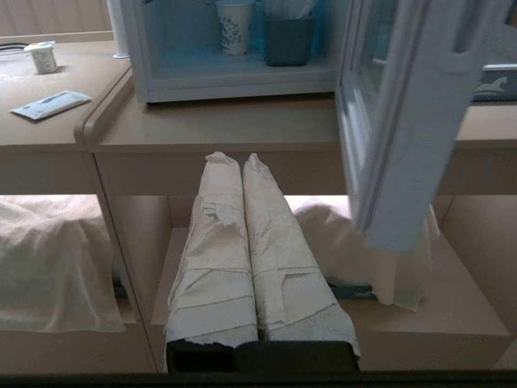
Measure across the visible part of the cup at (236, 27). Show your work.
Actual size ≈ 5.7 cm
Opposite edges: (219, 27), (250, 27)
Apparent size = 250 − 219 = 31 px
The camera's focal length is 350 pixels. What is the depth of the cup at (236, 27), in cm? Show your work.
Depth = focal length × actual size / apparent size = 350 × 5.7 / 31 = 64.4 cm
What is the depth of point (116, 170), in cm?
56.4
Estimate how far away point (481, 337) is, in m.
0.791
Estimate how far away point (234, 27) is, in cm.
64.1
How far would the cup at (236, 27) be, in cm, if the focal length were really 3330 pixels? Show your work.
Depth = focal length × actual size / apparent size = 3330 × 5.7 / 31 = 612.3 cm
